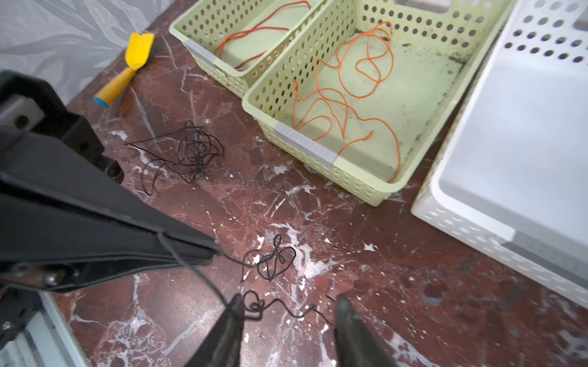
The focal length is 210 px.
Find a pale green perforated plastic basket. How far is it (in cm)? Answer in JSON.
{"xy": [442, 45], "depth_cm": 32.1}
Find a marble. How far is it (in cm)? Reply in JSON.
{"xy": [448, 307], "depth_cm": 21.6}
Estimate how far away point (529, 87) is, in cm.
27.9
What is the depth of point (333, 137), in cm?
31.2
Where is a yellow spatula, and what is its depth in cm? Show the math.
Pixel: (141, 41)
Edges: (103, 107), (147, 33)
Apparent size = √((147 − 103)² + (107 − 33)²) = 86 px
Physical size ≈ 19.9 cm
Distance = focal length × physical size ÷ apparent size = 210 × 19.9 ÷ 86 = 48.6 cm
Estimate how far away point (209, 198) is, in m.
0.320
